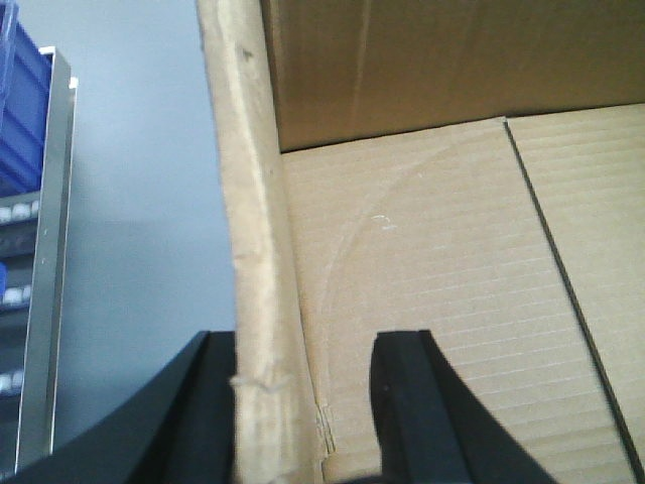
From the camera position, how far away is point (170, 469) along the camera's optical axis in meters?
0.070

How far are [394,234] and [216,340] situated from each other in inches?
8.41

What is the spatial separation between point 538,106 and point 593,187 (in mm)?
60

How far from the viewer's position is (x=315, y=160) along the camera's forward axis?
315 millimetres

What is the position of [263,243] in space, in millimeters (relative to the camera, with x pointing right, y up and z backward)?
(-9, -4, -93)

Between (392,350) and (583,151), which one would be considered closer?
(392,350)

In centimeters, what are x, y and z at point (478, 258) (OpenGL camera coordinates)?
(9.8, -2.3, -29.3)

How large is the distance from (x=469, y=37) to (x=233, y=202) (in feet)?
0.676

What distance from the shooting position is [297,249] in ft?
0.967

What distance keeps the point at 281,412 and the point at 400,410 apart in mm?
18

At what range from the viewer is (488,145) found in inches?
12.61

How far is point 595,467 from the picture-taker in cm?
24.8

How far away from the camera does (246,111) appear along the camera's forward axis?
102 mm

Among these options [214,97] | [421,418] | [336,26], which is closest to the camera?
[421,418]

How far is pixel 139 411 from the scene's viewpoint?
2.93 inches

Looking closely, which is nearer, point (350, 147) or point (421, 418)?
point (421, 418)

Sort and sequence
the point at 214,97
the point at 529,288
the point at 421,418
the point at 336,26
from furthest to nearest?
the point at 529,288, the point at 336,26, the point at 214,97, the point at 421,418

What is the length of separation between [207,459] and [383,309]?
212mm

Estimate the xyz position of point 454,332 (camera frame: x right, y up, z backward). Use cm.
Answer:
(7.8, -6.1, -27.2)

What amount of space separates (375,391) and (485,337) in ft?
0.627

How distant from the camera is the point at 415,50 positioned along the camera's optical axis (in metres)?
0.251

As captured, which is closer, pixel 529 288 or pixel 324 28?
pixel 324 28

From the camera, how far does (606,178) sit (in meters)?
0.314
